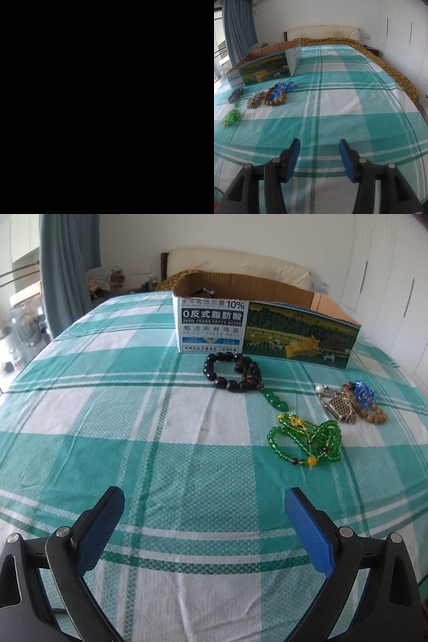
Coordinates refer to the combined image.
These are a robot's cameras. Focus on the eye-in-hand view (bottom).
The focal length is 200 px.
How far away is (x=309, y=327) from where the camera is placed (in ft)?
0.76

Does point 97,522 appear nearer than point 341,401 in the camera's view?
Yes

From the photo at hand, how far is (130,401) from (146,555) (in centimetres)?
14.5

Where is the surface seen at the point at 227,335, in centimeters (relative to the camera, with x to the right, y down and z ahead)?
(1.8, -12.0, 24.6)

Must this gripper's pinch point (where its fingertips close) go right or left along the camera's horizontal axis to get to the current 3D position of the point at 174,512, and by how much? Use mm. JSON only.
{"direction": "left", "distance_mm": 18}

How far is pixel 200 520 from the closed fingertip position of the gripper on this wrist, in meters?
0.02

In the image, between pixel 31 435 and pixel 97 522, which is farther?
pixel 31 435

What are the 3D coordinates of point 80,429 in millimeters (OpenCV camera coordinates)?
(-126, 1, 162)

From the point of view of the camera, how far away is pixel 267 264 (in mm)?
1670

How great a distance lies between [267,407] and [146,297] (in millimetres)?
561

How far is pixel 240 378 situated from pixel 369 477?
0.580ft

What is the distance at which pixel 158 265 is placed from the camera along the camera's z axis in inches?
68.57

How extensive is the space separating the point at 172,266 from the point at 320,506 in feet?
8.05

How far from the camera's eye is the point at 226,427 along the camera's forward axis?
0.18 m

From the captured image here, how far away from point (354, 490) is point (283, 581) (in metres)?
0.10

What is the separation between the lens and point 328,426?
16.5 centimetres

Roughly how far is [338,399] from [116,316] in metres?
0.48

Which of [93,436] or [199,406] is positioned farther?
[199,406]

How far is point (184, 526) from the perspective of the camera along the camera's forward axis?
0.387 feet

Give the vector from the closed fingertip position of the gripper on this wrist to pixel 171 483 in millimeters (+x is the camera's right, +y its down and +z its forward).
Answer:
(-23, 1, 8)

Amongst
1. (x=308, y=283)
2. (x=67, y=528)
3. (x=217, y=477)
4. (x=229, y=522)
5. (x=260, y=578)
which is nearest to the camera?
(x=67, y=528)

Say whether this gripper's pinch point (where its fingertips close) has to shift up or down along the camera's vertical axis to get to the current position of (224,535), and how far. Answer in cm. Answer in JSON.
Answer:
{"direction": "down", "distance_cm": 3.1}

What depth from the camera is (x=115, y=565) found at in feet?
0.31

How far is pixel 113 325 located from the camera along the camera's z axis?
1.127 ft

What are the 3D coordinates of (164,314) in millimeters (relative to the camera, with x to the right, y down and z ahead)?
(-103, -245, 382)

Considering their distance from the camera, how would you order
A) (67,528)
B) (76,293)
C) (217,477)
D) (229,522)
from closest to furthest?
(67,528), (229,522), (217,477), (76,293)

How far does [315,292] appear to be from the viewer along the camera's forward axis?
6.548ft
